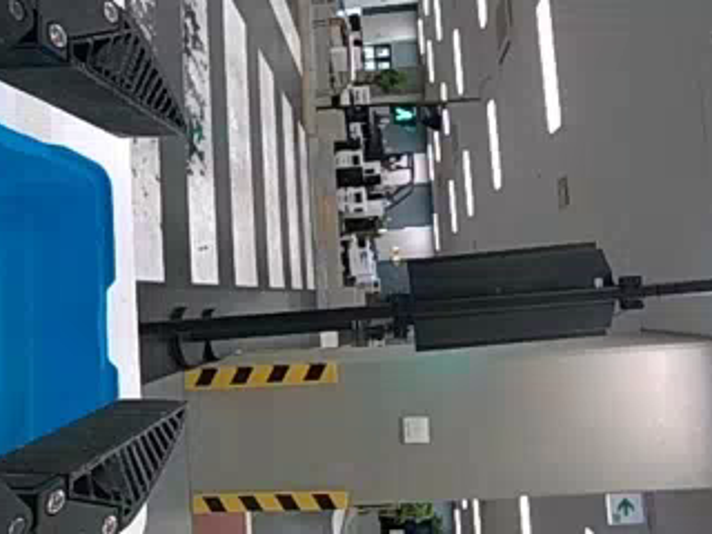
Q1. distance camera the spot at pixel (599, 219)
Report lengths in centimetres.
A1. 366.5 centimetres

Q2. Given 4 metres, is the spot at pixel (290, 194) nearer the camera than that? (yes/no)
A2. no

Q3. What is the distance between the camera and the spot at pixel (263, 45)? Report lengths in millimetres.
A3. 4655 millimetres

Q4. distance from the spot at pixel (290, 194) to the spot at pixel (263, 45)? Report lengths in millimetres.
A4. 1571 millimetres

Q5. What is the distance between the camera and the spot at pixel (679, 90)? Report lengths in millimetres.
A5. 2572 millimetres

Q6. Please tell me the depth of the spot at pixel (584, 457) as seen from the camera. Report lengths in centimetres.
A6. 229.1 centimetres

